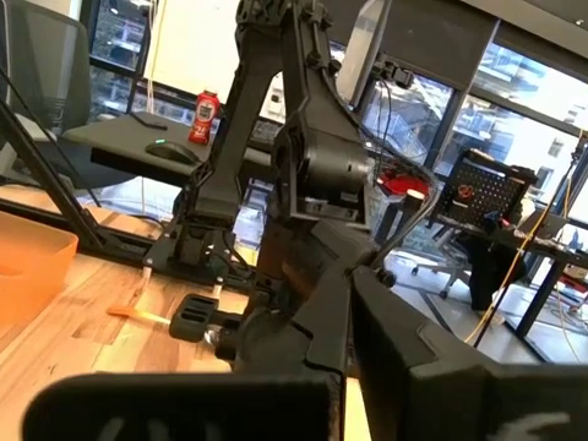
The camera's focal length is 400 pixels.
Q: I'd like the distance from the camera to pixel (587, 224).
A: 372.1 centimeters
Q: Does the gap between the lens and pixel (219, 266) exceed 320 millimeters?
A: yes
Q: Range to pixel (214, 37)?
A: 290.8 centimeters
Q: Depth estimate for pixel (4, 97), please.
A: 54.8 centimeters
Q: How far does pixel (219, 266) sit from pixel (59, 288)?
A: 22.3 centimeters
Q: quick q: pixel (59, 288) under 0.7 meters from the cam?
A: yes
